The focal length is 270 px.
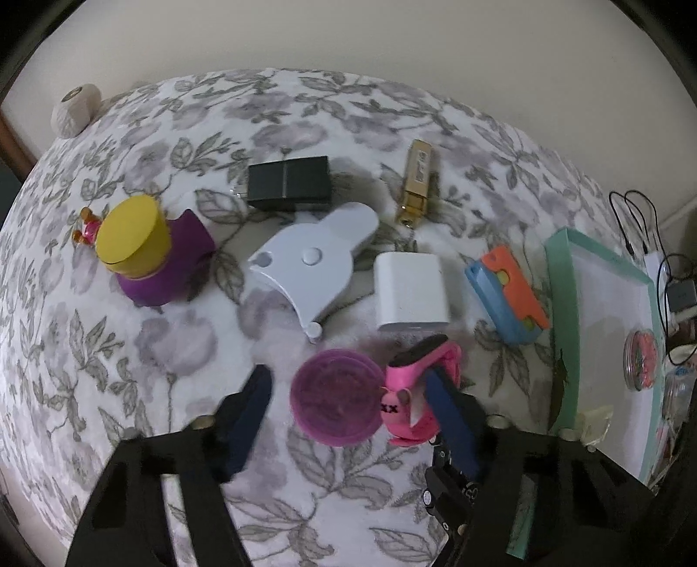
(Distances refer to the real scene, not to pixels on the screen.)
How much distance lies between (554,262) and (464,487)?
186 millimetres

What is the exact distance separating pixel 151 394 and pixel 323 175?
0.580 ft

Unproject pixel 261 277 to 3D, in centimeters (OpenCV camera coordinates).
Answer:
(-5.1, -1.3, 15.1)

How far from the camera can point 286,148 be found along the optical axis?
0.196m

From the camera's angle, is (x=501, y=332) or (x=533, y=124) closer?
(x=501, y=332)

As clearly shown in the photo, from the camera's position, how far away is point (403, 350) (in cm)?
15.7

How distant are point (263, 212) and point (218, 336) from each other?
90 millimetres

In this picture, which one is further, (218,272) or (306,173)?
(218,272)

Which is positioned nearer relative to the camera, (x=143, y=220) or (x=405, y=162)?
(x=143, y=220)

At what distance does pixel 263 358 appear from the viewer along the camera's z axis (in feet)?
0.490

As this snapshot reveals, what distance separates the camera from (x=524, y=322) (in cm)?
15.1

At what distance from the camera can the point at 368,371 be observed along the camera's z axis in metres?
0.128

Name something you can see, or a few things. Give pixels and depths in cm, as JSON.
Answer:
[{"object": "purple disc", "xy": [333, 397], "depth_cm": 12.3}]

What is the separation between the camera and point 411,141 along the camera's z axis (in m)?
0.209

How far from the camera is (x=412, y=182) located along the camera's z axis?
17.1cm

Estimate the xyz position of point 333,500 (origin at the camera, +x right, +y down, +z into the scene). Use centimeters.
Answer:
(-0.8, 12.0, 12.8)

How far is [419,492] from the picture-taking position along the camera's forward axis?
0.132 metres

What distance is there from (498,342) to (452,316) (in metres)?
0.040
